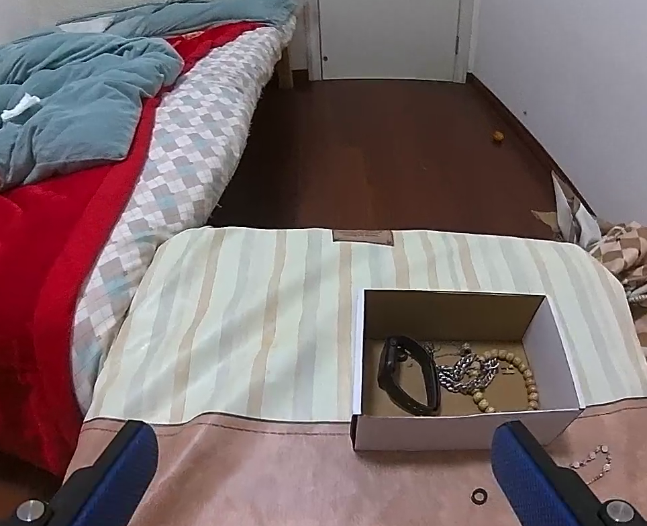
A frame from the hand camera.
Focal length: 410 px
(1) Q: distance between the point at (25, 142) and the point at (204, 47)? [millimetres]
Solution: 730 mm
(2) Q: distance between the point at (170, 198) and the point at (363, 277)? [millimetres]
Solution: 319 mm
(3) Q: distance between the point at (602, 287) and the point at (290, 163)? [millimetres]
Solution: 1278 mm
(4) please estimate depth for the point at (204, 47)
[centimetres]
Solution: 113.8 cm
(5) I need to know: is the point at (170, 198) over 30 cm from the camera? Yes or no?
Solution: yes
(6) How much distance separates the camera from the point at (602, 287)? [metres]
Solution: 0.423 m
